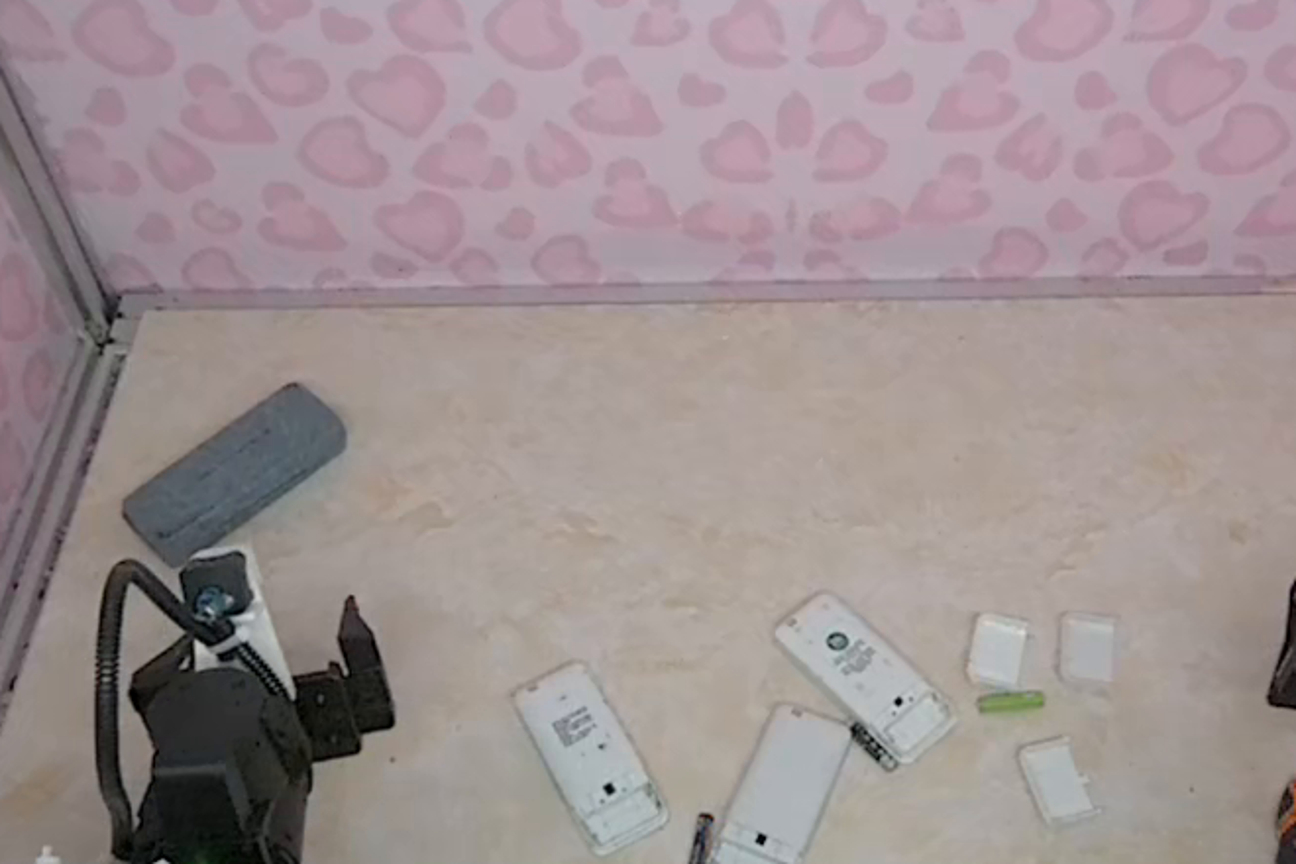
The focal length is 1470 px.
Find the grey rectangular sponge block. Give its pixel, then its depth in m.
(277, 446), 1.089 m
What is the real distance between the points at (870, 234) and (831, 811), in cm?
49.9
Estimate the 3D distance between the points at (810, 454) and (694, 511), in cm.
10.3
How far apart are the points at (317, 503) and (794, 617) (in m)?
0.368
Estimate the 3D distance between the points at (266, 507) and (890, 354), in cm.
50.0
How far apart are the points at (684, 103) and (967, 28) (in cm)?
21.9
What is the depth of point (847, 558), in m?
1.068
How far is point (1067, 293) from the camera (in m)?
1.256
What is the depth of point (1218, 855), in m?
0.923
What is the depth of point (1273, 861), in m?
0.915
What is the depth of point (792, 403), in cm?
115.8
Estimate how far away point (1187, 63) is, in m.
1.110
